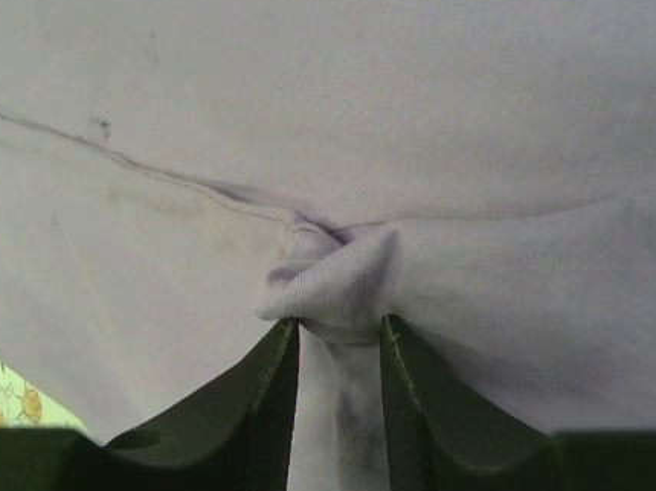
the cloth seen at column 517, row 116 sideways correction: 40 mm to the right
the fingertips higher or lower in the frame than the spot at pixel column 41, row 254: lower
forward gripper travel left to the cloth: 26 mm
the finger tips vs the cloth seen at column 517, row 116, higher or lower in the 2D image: lower
